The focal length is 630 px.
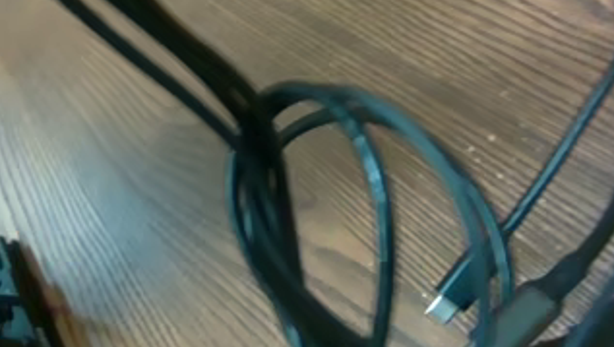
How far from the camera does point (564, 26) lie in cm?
31.4

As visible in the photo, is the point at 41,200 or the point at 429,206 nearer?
the point at 429,206

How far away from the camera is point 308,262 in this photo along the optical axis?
348 millimetres

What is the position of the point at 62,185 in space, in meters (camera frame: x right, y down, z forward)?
(-0.209, 0.010, 0.515)

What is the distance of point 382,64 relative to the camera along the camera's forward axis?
366 millimetres

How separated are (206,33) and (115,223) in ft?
0.522

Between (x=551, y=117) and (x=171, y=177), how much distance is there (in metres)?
0.245

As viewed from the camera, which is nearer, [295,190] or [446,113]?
[446,113]

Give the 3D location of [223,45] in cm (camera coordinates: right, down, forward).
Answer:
(-6.1, -9.3, 45.4)

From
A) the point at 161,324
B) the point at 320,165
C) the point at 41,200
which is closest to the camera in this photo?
the point at 320,165

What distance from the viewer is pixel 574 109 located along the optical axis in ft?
0.980

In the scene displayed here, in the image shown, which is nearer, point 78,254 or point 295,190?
point 295,190

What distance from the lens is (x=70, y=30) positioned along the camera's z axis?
23.77 inches

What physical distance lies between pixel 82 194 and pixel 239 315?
0.206m

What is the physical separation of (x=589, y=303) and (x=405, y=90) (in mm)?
140

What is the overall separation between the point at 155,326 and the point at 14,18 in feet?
1.587

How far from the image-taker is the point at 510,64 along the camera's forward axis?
1.060 ft

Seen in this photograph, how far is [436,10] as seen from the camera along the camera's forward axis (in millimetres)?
358

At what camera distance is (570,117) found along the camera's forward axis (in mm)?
298

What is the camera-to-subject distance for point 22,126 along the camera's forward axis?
59.4 cm

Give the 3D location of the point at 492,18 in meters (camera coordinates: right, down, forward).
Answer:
(0.092, -0.078, 0.336)

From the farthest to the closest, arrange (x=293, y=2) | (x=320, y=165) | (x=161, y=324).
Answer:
(x=293, y=2) > (x=161, y=324) > (x=320, y=165)
